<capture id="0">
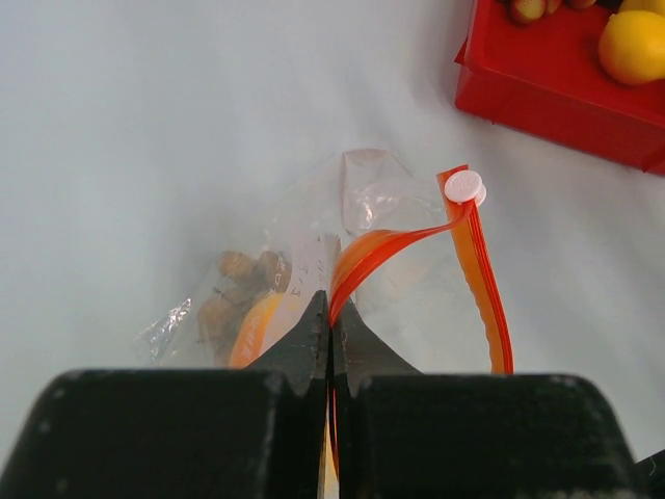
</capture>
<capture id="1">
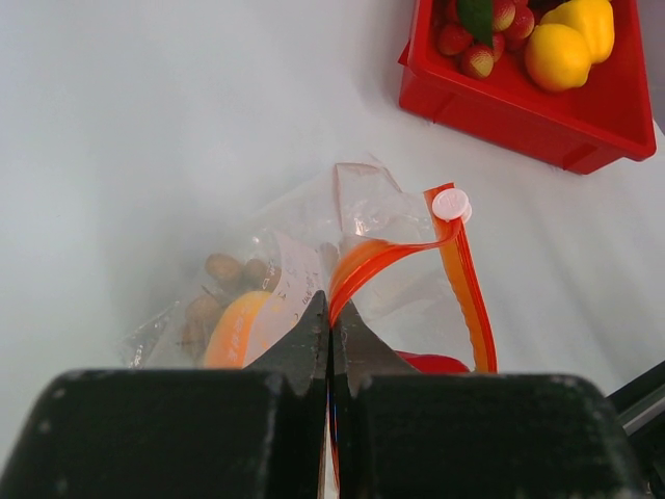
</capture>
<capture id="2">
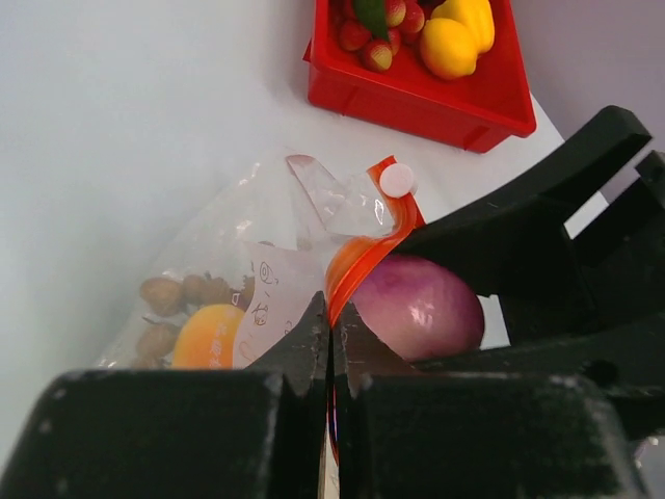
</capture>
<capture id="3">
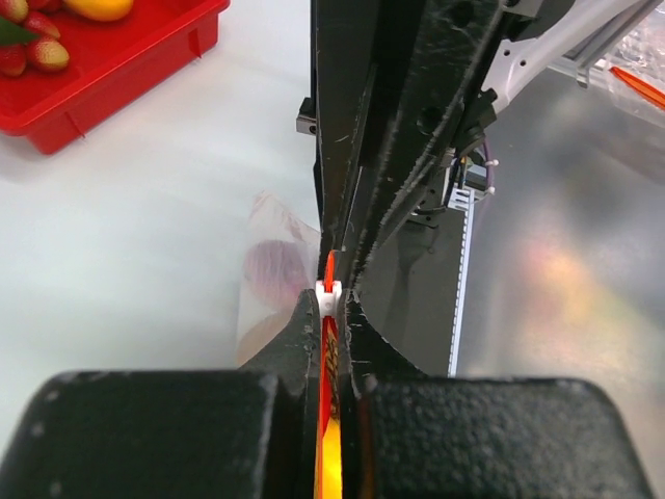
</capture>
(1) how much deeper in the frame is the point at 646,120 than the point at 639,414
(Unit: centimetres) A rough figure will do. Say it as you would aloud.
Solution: Eighteen centimetres.
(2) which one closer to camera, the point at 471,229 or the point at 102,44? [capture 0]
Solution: The point at 471,229.
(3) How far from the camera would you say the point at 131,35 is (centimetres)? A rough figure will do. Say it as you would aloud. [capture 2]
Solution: Forty-two centimetres.
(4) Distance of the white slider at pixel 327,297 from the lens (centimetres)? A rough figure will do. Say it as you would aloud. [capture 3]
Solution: Fourteen centimetres.
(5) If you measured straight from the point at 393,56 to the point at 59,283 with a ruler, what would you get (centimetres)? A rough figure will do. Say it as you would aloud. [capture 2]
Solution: Forty-eight centimetres.
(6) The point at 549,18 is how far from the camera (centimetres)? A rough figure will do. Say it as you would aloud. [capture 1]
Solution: Fifty-three centimetres.
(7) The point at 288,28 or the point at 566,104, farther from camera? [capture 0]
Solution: The point at 288,28.
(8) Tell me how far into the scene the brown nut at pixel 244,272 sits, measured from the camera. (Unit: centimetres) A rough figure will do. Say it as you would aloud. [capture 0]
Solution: Thirty-three centimetres.
